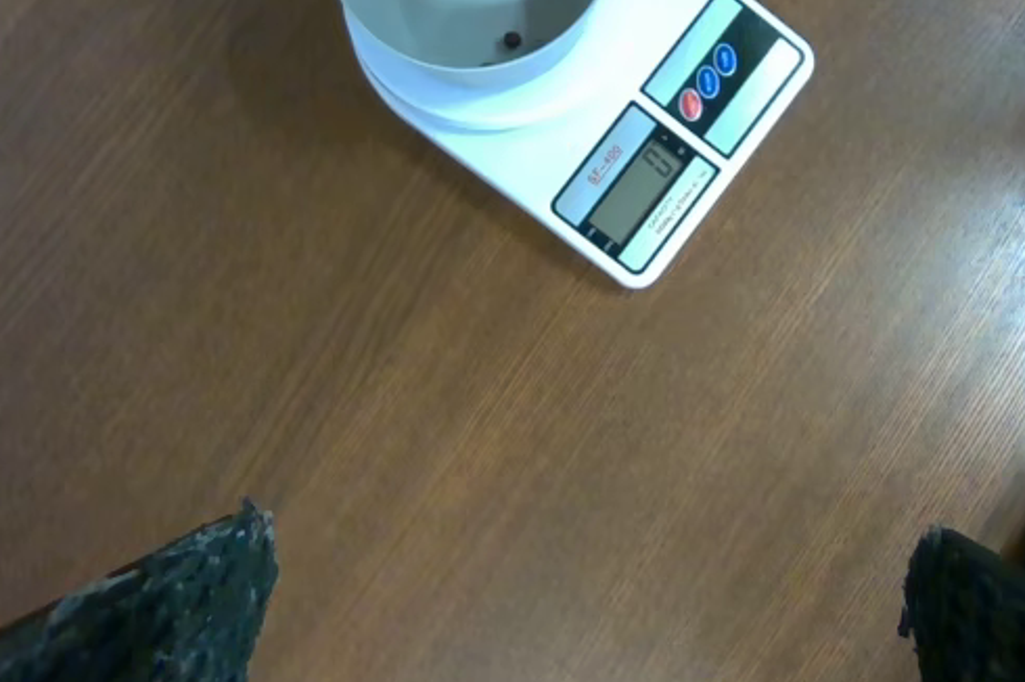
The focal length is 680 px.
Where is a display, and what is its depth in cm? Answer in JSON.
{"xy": [616, 216], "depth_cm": 33.0}
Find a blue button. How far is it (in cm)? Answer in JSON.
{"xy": [710, 80], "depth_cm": 33.5}
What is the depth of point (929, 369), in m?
0.338
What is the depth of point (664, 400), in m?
0.339
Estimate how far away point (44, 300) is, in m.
0.352
